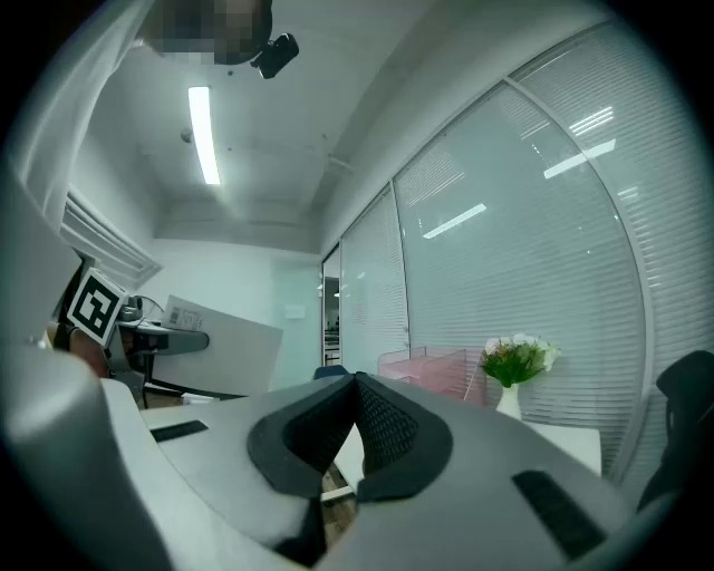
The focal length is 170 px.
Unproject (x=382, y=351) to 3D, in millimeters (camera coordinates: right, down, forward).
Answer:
(189, 521, 1237)

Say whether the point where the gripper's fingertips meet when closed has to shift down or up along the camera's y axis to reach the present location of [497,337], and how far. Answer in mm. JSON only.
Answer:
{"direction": "down", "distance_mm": 167}

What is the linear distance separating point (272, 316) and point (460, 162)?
290.2 cm

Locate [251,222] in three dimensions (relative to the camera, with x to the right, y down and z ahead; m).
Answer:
(-1.998, -1.169, 2.768)

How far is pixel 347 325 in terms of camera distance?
6.025 ft

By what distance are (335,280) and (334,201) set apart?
1.42 meters

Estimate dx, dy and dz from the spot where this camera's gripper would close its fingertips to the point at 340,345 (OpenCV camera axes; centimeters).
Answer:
(-19.3, 67.6, 183.5)

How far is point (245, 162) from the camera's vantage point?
2066mm

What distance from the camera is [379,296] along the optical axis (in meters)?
1.36

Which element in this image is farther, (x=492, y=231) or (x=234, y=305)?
(x=234, y=305)

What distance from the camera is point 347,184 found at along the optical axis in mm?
2315

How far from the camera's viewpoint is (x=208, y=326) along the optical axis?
20.4 centimetres

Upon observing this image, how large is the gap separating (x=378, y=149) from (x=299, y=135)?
3.955 ft

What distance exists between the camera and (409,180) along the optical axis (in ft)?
3.79

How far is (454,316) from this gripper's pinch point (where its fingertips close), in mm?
824

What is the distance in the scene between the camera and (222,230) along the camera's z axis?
8.213ft

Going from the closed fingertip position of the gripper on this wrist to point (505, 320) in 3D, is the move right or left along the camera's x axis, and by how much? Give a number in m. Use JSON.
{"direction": "right", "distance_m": 0.604}

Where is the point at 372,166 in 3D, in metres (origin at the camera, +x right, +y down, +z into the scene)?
(0.167, -1.353, 1.700)

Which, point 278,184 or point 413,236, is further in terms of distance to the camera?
point 278,184

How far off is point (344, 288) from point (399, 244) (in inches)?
40.35

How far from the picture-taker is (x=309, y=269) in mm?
2981

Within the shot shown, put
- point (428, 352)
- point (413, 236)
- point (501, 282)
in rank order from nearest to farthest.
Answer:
point (501, 282) < point (428, 352) < point (413, 236)

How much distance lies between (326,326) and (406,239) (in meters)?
2.13

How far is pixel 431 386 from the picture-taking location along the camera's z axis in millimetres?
488

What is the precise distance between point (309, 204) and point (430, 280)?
9.878 ft

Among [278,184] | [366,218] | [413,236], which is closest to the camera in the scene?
[413,236]

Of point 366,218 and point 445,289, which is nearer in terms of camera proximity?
point 445,289
